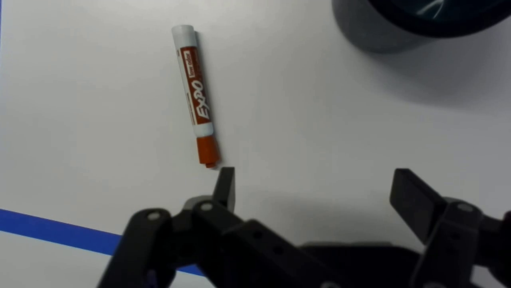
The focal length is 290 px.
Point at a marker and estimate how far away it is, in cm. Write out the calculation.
Pixel: (194, 92)
Edge pixels: (182, 24), (211, 168)
Span in pixels = sqrt((211 - 182)**2 + (168 - 24)**2) = 147 px
Real span ~ 12.2 cm
Depth = focal length * real span / span in pixels = 290 * 12.2 / 147 = 24.1 cm
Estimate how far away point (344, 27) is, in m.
0.232
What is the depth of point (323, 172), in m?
0.260
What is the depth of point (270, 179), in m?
0.265
